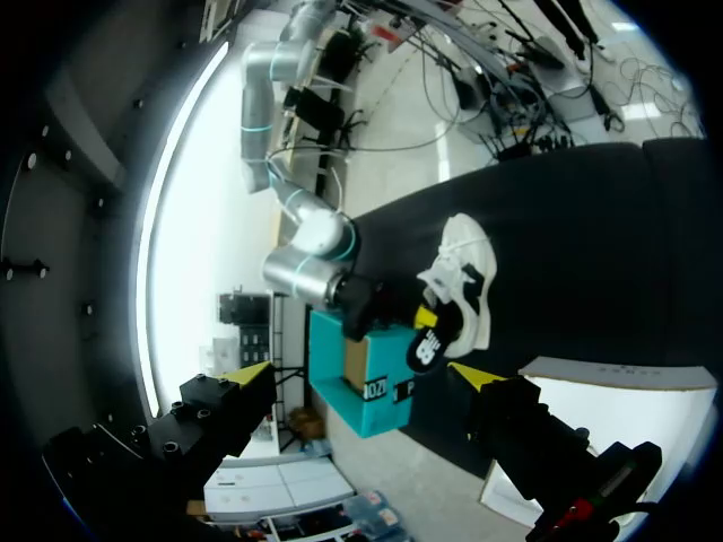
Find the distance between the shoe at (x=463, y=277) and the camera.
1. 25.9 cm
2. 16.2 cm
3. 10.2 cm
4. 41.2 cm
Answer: 4.
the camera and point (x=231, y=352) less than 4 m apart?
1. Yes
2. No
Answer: 1.
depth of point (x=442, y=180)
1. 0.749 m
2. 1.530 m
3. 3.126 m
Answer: 2.
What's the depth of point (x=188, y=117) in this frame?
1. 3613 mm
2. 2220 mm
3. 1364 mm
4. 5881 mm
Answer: 2.
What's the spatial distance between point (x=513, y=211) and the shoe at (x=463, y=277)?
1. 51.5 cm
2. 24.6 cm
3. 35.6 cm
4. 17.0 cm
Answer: 4.
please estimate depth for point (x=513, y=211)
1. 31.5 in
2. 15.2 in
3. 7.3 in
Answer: 2.
